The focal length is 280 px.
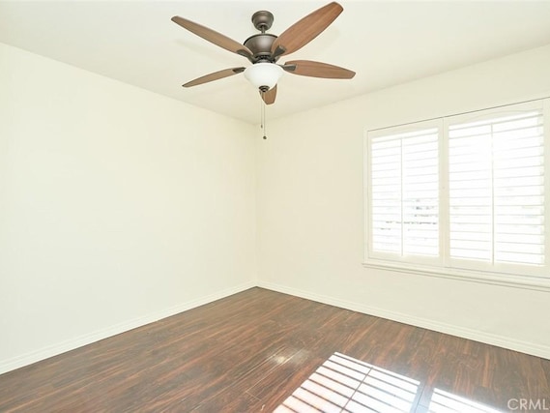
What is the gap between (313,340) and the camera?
2688 millimetres

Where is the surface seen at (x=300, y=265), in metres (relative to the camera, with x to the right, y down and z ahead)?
(0.35, 0.85, 3.99)

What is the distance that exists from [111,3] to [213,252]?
287 cm

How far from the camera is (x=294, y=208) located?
4.05 metres

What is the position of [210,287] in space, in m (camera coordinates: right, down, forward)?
(-0.90, 1.12, 3.78)

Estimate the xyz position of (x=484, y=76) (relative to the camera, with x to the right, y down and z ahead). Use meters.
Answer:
(1.95, -1.21, 2.68)

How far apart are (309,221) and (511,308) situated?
2.21m

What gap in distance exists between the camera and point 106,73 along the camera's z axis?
8.70ft

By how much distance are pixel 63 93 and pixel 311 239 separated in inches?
126

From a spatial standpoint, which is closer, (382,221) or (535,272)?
(535,272)

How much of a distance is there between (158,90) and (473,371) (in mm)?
3975

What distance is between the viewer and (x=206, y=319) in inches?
124

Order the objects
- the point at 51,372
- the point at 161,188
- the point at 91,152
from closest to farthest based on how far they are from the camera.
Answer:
the point at 51,372
the point at 91,152
the point at 161,188

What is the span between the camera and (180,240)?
3.43 m

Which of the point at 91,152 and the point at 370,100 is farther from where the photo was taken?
the point at 370,100

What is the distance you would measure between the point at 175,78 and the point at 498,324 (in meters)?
3.90

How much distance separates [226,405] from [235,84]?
290 centimetres

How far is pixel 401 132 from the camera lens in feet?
10.2

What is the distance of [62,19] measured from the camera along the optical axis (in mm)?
1896

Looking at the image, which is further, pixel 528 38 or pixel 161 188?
pixel 161 188

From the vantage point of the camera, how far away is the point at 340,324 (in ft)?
10.0

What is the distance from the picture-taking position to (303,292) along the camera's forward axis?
3929 mm

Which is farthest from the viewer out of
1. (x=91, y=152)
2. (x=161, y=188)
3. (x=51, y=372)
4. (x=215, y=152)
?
(x=215, y=152)
